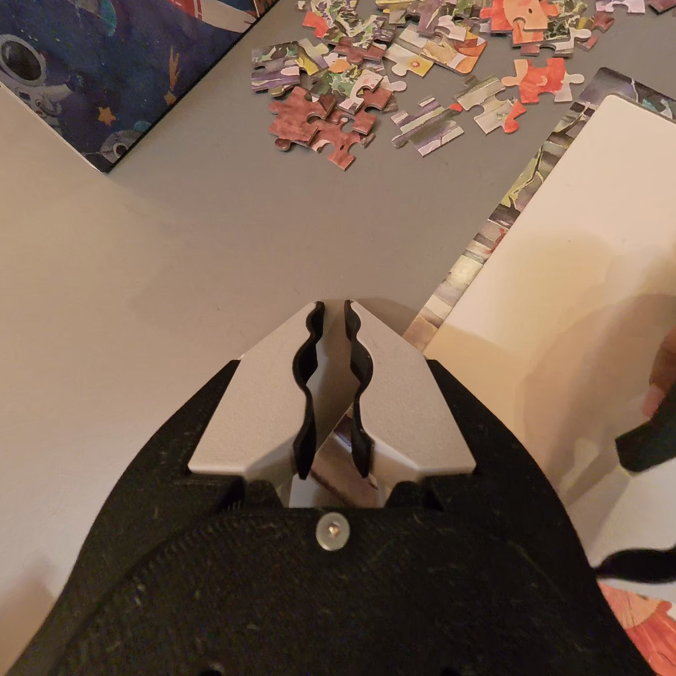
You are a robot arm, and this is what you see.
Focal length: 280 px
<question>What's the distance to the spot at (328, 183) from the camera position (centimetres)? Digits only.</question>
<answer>16.9</answer>
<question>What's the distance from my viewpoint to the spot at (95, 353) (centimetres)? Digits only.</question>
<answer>15.1</answer>
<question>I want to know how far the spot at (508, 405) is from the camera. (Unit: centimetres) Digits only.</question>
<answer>14.1</answer>
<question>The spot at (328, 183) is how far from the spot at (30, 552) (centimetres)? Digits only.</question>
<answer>23.8</answer>
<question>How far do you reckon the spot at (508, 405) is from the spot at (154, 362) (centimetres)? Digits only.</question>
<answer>18.3</answer>
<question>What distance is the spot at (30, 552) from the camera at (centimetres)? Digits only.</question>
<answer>13.2</answer>
